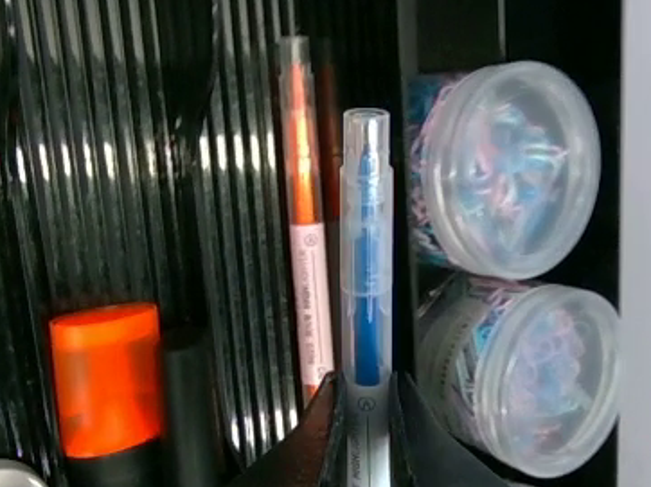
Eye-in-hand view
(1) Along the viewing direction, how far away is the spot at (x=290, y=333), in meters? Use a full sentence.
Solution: Relative to the camera, the spot at (x=290, y=333) sits at a depth of 0.213 m.
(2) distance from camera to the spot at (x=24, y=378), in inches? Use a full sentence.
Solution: From where the picture was taken, the spot at (x=24, y=378) is about 6.8 in away.
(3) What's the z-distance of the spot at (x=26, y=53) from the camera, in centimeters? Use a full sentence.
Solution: The distance from the camera to the spot at (x=26, y=53) is 16.8 cm.
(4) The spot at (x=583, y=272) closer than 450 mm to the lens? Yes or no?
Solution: yes
